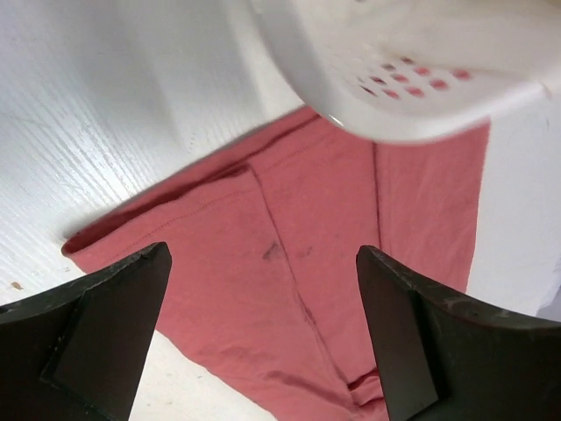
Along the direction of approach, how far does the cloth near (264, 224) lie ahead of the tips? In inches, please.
approximately 2.7 inches
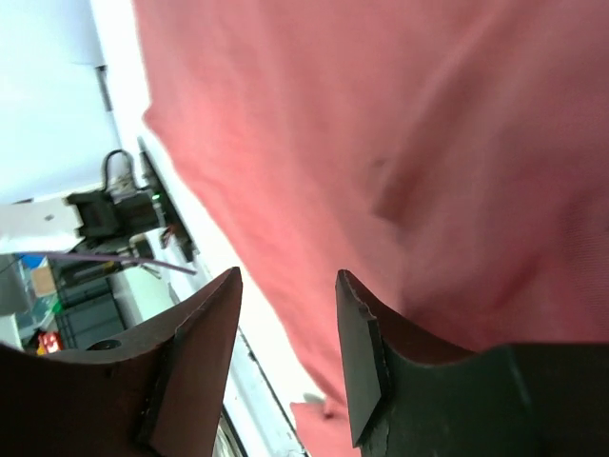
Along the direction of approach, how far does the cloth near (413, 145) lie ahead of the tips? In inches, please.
approximately 0.9 inches
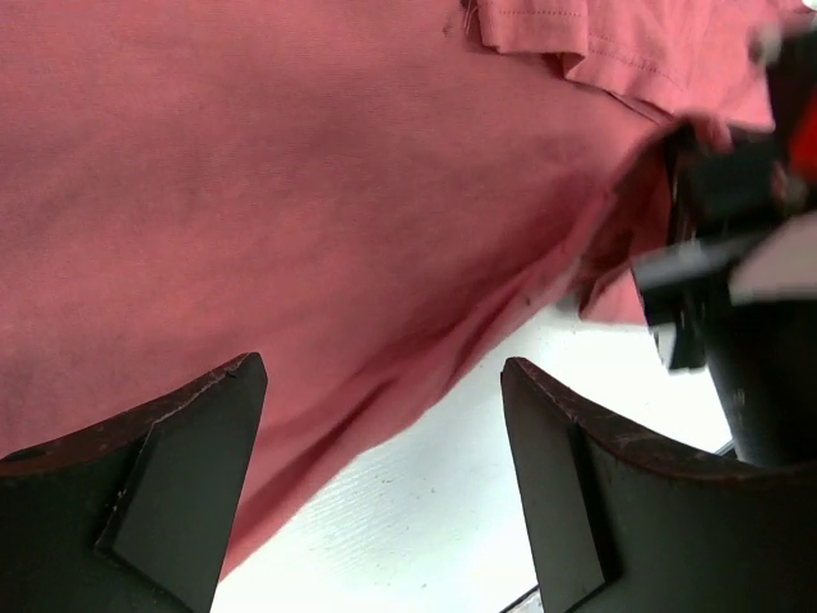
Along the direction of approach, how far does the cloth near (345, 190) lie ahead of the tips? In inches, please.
approximately 2.8 inches
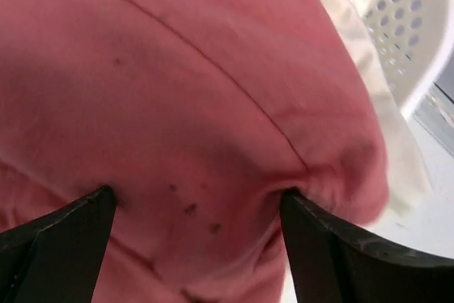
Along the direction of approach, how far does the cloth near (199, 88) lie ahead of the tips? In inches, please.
approximately 1.0 inches
